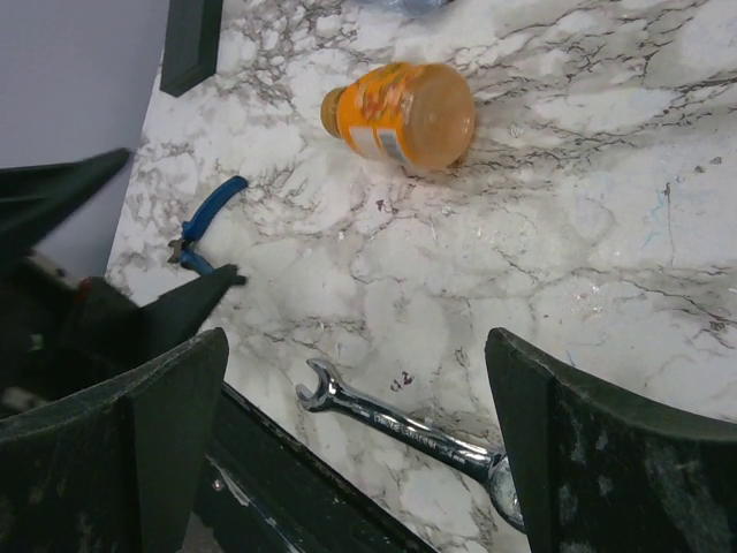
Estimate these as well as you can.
Q1. Would cropping away the left half of this picture keep the marble near (579, 233) in view?
A1. yes

Q2. Suppose the bottle near (408, 114) stays put and the marble near (579, 233) gets nudged away from it. Seen from the camera, does the marble near (579, 233) slide left or right?
A2. right

